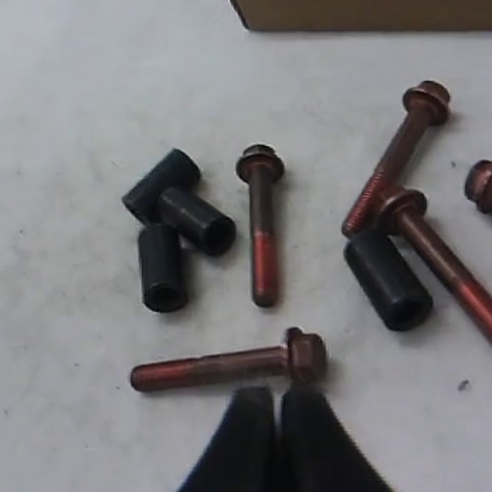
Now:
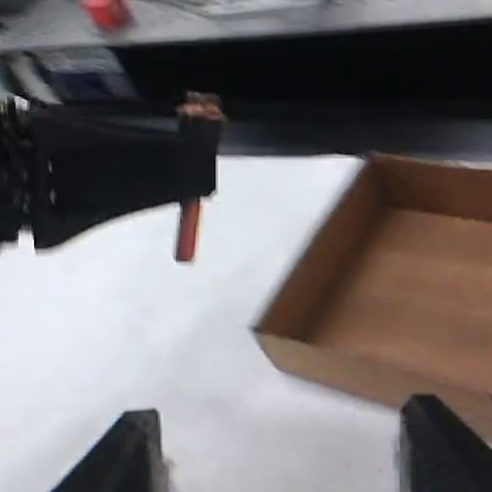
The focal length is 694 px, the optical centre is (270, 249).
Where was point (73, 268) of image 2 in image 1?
[10, 10]
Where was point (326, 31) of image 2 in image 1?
out of view
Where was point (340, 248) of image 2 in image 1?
out of view
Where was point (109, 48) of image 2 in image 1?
out of view
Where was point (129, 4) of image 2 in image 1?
out of view
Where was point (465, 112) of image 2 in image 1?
out of view
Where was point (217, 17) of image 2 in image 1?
out of view
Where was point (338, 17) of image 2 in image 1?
out of view
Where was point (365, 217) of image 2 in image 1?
out of view
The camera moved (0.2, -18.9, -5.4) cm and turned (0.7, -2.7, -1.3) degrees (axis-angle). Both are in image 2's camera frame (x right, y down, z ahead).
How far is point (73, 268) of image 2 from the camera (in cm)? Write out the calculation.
In image 1: (10, 10)
Lens distortion: small
Without the rotation = (10, 10) rotated by (-0.7, 2.7, 1.3) degrees = (53, 18)
Shift in y = 18 - 268 = -250 px
Pixels from centre = 18 - 249 = -231 px
Depth = (focal length * move down - pixels from centre * move ahead) / shift = (694 * (-18.9) - (-231) * (-5.4)) / (-250) = (-13116.6 - 1247.4) / (-250) = -14364 / (-250) = 57.5 cm
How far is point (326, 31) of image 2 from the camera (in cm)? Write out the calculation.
In image 1: out of view, so can't triangulate
Estimated depth: about 59.2 cm
